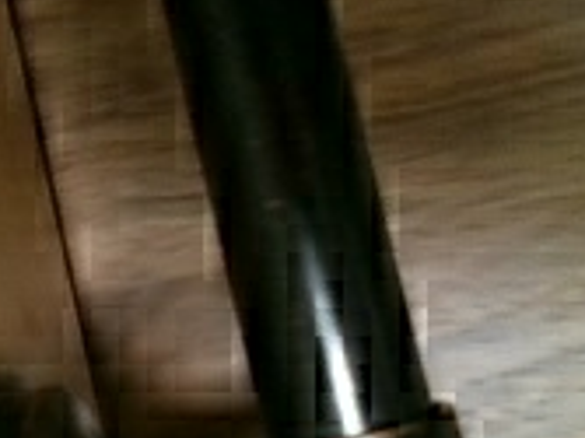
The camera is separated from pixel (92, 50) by 8.2 inches.
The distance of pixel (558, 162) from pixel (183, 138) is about 2.7 inches.
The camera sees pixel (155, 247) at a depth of 8.1 inches.
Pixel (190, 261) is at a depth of 8.1 inches.
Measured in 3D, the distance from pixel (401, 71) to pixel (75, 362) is 3.2 inches.
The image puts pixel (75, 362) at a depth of 7.9 inches.
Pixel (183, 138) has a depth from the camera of 8.2 inches.
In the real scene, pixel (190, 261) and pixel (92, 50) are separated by 1.8 inches, point to point.
